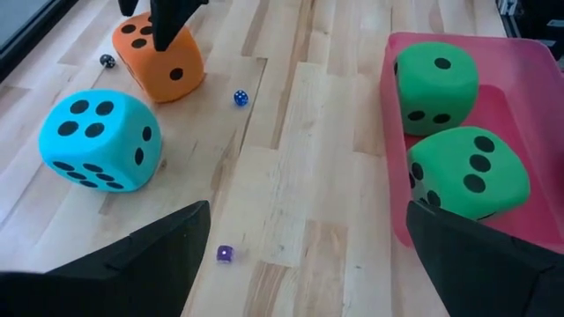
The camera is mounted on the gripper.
To have a horizontal scan of the image reach the green die at (469,177) before the orange die at (167,71), should it begin at the right or left edge? Return JSON.
Answer:
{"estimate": "right"}
Suppose you stand behind the camera facing the same way. Which shoulder, right or left, is the orange die at (167,71) closer to? Return JSON.
Answer:
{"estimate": "left"}
